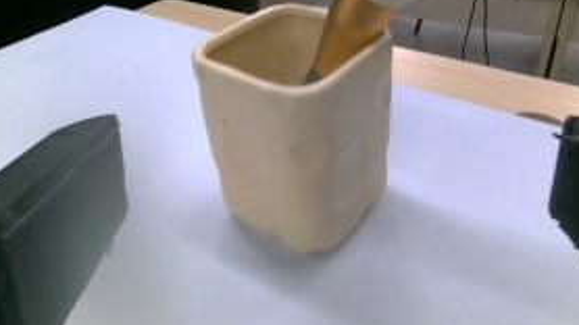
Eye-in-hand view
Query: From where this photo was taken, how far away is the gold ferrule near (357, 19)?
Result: approx. 21.3 cm
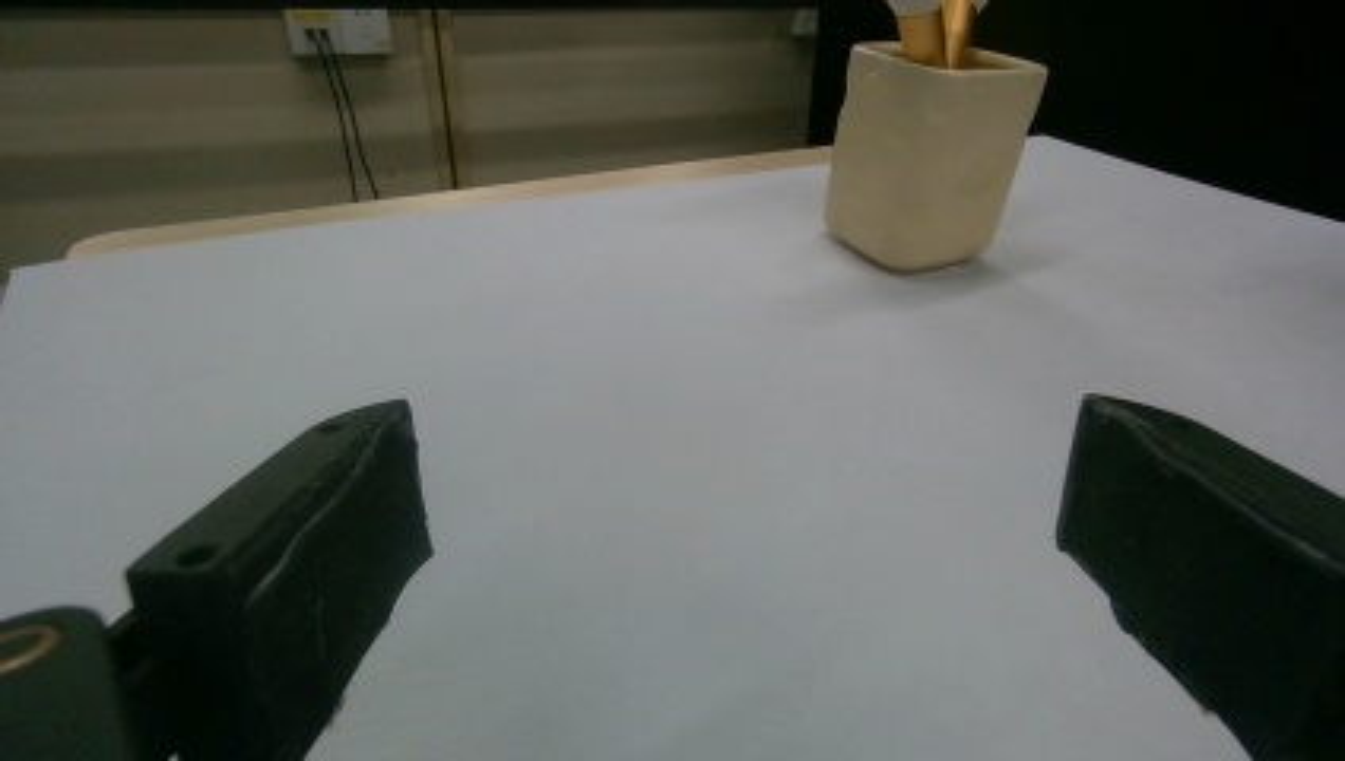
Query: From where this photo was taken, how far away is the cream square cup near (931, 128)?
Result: approx. 34.1 cm
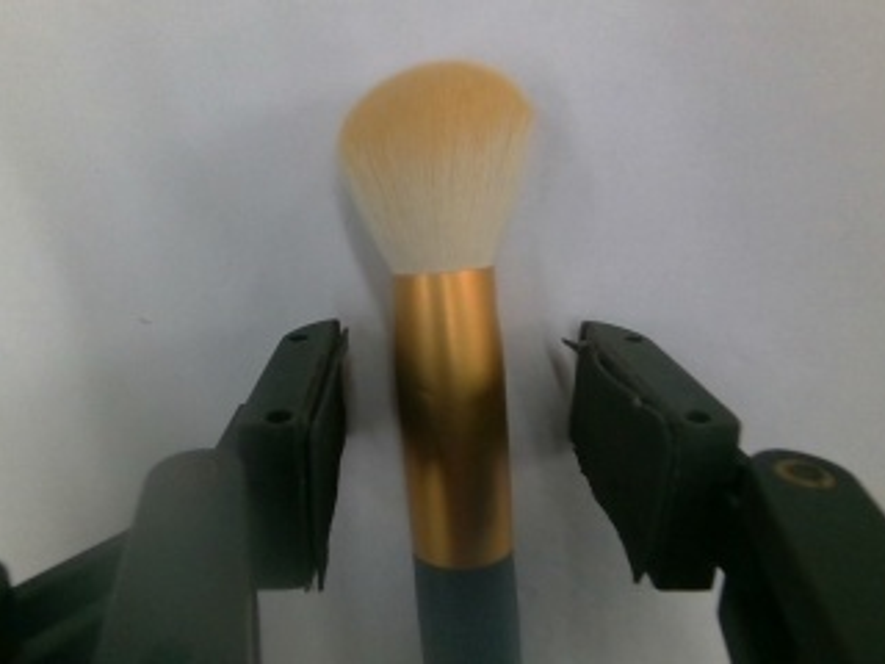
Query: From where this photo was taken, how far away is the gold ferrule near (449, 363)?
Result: approx. 8.8 cm
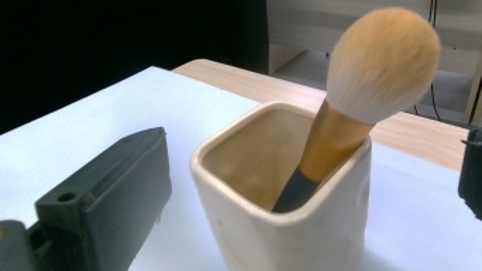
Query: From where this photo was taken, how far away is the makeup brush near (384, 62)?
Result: approx. 12.8 cm
